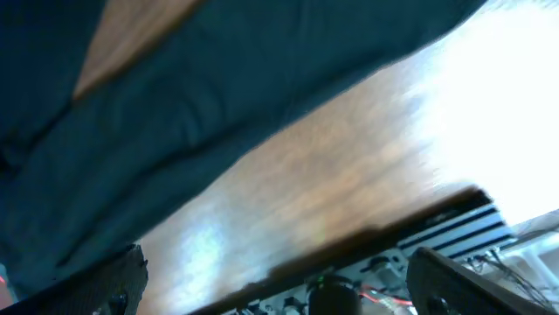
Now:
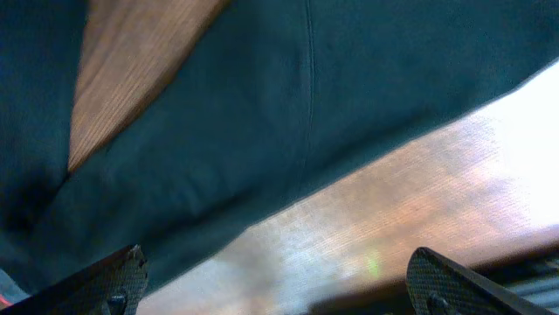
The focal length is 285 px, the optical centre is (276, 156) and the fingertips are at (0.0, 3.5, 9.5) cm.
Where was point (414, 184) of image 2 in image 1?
[347, 160]
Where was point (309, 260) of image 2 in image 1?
[270, 227]
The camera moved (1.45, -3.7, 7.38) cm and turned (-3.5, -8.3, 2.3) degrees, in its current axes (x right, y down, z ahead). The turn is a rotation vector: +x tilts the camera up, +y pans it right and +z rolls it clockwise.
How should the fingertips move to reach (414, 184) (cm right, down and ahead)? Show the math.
Same point in image 1: (347, 160)
Lens distortion: small
Corrected for the turn = (347, 160) rotated by (3.5, 8.3, -2.3) degrees = (393, 138)
Shift in y = 138 − 184 = -46 px
Pixels from centre = 138 − 156 = -18 px
Depth = (focal length × move down − pixels from centre × move ahead) ÷ shift = (285 × (-3.7) − (-18) × 7.38) ÷ (-46) = (-1054.5 − (-132.84)) ÷ (-46) = -921.66 ÷ (-46) = 20.0 cm
Right of the camera = (x − centre x) × depth ÷ focal length = (414 − 276) × 20.0 ÷ 285 = 9.7 cm
Down from the camera = (y − centre y) × depth ÷ focal length = (184 − 156) × 20.0 ÷ 285 = 2.0 cm
Offset = (right, down, depth) − fingertips = (9.7, 2.0, 20.0) − (0.0, 3.5, 9.5) = (9.7, -1.5, 10.5) cm
Between the fingers? no
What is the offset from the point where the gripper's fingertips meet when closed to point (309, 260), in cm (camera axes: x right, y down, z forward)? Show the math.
Same point in image 1: (270, 227)
Lens distortion: small
Corrected for the turn = (270, 227) rotated by (3.5, 8.3, -2.3) degrees = (314, 209)
Shift in y = 209 − 260 = -51 px
Pixels from centre = 209 − 156 = 53 px
Depth = (focal length × move down − pixels from centre × move ahead) ÷ shift = (285 × (-3.7) − 53 × 7.38) ÷ (-51) = (-1054.5 − 391.14) ÷ (-51) = -1445.64 ÷ (-51) = 28.3 cm
Right of the camera = (x − centre x) × depth ÷ focal length = (309 − 276) × 28.3 ÷ 285 = 3.3 cm
Down from the camera = (y − centre y) × depth ÷ focal length = (260 − 156) × 28.3 ÷ 285 = 10.3 cm
Offset = (right, down, depth) − fingertips = (3.3, 10.3, 28.3) − (0.0, 3.5, 9.5) = (3.3, 6.8, 18.8) cm
Between the fingers? no
